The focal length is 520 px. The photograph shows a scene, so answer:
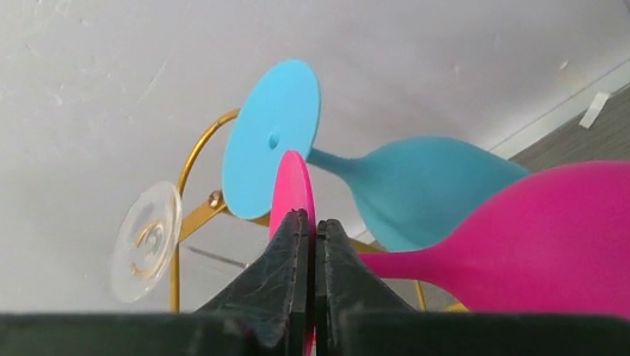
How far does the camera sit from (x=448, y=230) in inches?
9.97

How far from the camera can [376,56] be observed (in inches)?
17.07

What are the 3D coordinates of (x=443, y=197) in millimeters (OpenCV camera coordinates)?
(64, 9, 257)

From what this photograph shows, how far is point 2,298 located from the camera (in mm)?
678

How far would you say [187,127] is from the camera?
0.472 metres

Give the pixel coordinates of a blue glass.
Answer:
(424, 188)

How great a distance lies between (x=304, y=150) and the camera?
8.22 inches

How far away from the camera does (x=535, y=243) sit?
0.152 meters

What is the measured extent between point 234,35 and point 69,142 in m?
0.190

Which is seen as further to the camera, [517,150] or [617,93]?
[517,150]

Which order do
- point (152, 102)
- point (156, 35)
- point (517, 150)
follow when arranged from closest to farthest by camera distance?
point (156, 35)
point (152, 102)
point (517, 150)

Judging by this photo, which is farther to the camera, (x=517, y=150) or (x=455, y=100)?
(x=517, y=150)

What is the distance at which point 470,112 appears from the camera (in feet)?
1.664

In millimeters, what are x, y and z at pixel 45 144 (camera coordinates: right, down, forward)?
(-242, -30, 466)

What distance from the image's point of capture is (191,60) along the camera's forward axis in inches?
16.20

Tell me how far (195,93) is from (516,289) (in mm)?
350

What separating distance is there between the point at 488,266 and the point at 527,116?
16.20 inches
